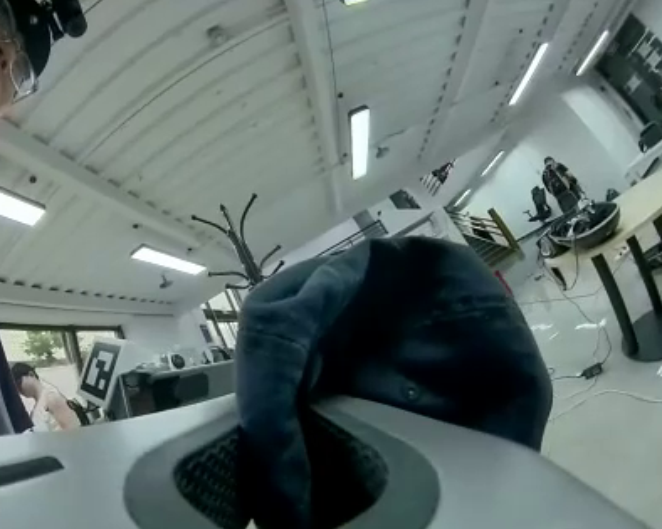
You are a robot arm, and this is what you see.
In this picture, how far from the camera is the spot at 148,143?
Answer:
1.59 m.
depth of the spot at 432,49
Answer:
2.22 m.
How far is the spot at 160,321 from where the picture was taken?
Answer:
4.22 m.
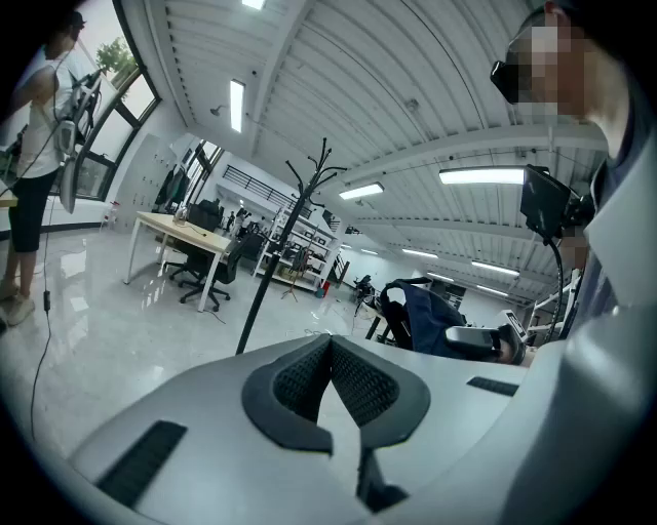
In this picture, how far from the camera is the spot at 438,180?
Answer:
1.95 m.
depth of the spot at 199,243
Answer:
1.24 m.
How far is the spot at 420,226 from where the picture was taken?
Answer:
3.32 m.
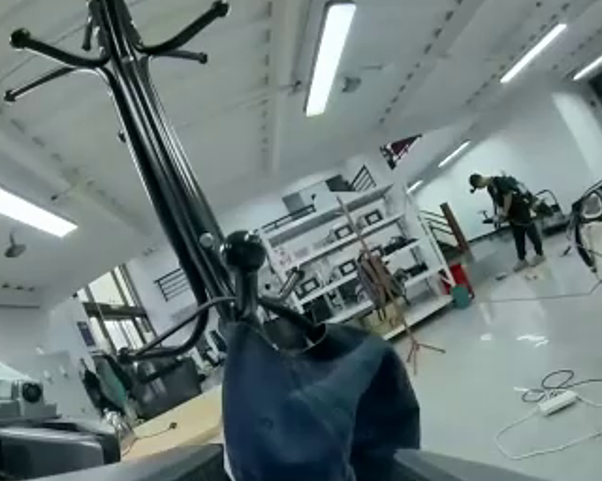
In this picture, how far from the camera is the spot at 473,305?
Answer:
3.08 m.
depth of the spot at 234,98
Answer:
2.58 m.
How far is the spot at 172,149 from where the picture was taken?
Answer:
0.29 m.
